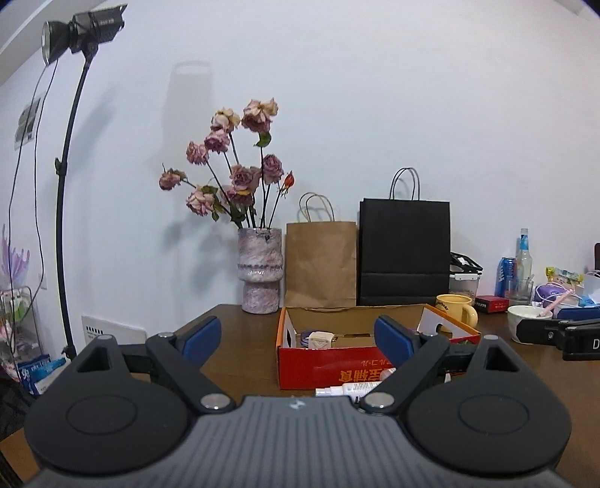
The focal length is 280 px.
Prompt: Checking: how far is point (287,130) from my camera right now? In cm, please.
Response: 83.4 cm

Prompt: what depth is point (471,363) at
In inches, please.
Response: 2.8 in

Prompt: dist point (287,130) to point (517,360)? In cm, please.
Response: 88.0 cm

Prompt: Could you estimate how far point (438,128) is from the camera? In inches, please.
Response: 30.3 in

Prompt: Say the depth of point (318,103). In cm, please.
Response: 81.6 cm

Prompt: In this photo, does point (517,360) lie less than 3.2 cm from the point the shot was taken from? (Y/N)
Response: N

